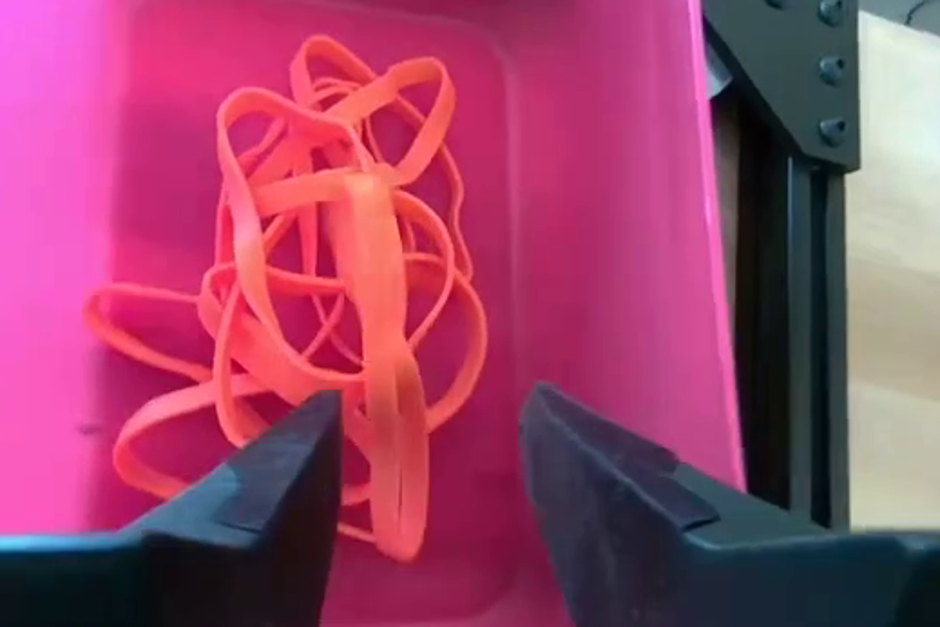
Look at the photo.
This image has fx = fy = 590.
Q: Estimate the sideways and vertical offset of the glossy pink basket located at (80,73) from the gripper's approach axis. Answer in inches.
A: Left: 3.4 in, up: 2.4 in.
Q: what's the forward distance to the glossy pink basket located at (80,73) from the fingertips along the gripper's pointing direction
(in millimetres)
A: 62 mm.
